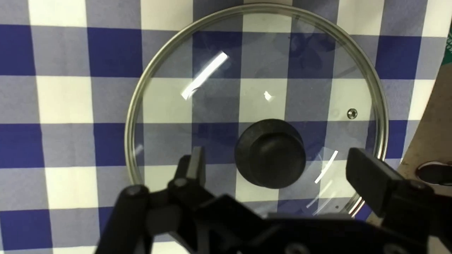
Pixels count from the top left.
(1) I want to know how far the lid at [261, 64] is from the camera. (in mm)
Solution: 241
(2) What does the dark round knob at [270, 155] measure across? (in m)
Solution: 0.057
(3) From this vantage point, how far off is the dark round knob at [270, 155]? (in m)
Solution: 0.200
